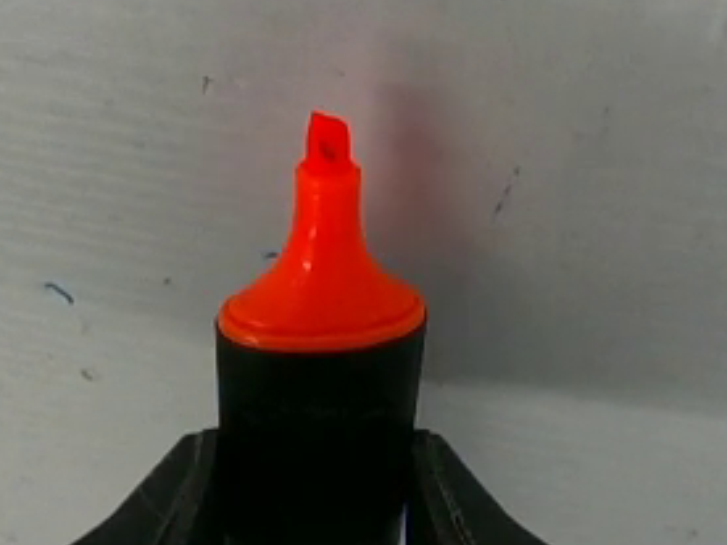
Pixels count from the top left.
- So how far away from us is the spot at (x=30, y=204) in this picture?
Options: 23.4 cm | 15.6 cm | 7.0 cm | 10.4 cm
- 15.6 cm
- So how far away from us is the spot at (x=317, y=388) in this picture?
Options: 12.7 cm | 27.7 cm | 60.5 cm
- 12.7 cm
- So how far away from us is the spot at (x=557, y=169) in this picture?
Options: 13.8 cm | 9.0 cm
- 13.8 cm
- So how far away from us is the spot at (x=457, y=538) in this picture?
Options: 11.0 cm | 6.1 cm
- 11.0 cm
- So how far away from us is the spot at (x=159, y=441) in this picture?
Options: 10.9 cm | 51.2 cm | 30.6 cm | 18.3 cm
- 18.3 cm
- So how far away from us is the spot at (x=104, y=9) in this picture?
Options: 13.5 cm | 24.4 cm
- 13.5 cm
